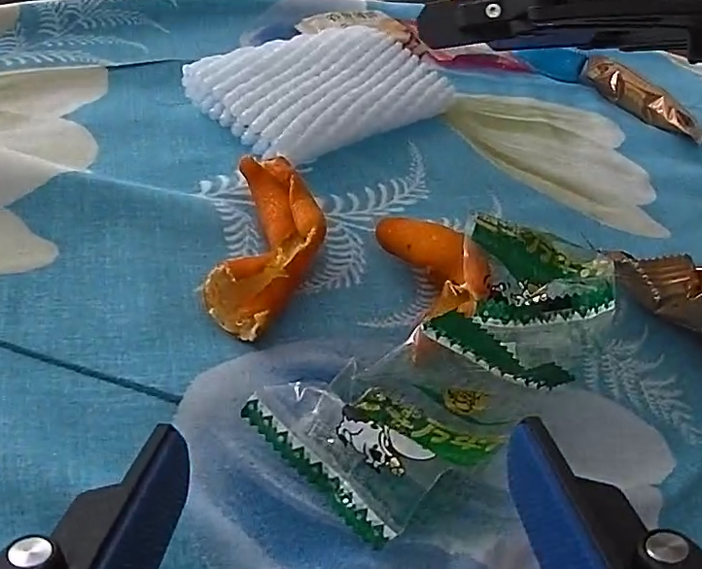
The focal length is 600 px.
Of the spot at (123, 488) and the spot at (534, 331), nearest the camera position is the spot at (123, 488).
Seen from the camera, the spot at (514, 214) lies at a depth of 244 millimeters.
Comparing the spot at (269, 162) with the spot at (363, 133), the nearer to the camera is the spot at (269, 162).
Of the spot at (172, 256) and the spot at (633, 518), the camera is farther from the spot at (172, 256).
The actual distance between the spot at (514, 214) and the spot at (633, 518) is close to 175 millimeters.
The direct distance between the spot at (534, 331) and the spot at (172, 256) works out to 111 millimeters.
